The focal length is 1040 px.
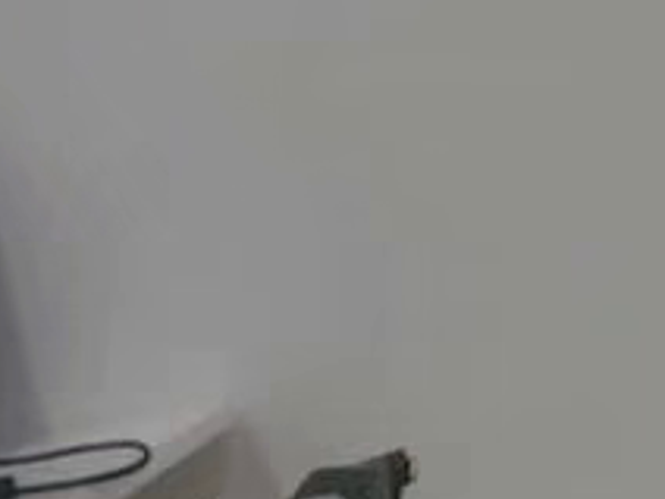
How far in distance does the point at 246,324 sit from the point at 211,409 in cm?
6.6

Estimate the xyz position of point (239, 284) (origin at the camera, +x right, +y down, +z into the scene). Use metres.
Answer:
(-0.062, 0.024, 0.780)

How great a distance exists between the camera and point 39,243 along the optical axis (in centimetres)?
82.5

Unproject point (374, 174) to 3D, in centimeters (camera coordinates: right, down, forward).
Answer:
(3.2, -5.3, 74.2)

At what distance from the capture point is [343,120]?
0.746 meters

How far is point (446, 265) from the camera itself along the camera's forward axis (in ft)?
2.400

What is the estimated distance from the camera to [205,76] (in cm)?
77.5

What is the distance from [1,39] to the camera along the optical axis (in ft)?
2.692

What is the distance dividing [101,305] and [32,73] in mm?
176

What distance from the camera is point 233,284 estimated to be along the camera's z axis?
0.782 metres

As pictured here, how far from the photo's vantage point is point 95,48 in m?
0.798

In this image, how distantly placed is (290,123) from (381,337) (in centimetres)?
16.5

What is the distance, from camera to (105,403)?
820 millimetres

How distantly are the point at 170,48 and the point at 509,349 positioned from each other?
32.4 cm

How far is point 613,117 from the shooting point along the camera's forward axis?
0.685m

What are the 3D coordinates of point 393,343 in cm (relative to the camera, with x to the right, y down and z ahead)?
(4.6, 6.7, 74.9)

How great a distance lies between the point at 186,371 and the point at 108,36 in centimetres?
24.9
